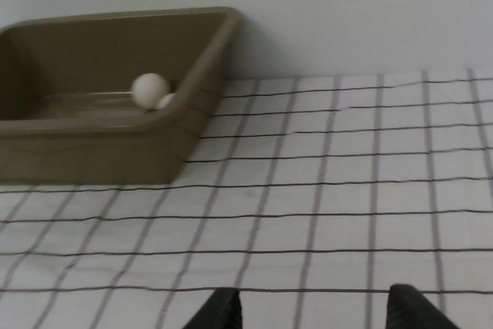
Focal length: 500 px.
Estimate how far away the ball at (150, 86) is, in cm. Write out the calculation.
Real span ≈ 4.3 cm
Edges: (136, 104), (160, 75)
Span in the image = √((160 − 136)² + (104 − 75)²) = 38 px
Distance from the camera = focal length × real span ÷ span in the image = 500 × 4.3 ÷ 38 = 56.6 cm
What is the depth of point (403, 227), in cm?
38.7
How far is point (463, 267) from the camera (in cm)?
35.0
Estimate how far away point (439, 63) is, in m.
0.556
